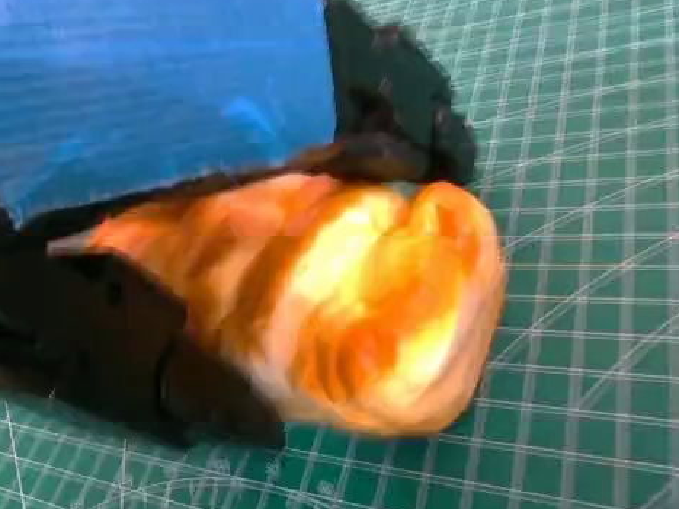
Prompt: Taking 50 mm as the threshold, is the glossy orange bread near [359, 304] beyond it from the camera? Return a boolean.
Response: true

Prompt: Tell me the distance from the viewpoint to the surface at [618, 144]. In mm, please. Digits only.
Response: 158

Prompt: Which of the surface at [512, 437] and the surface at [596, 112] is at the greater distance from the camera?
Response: surface at [596, 112]

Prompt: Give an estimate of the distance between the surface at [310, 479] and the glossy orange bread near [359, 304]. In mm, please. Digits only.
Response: 53

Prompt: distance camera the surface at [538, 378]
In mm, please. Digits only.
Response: 126

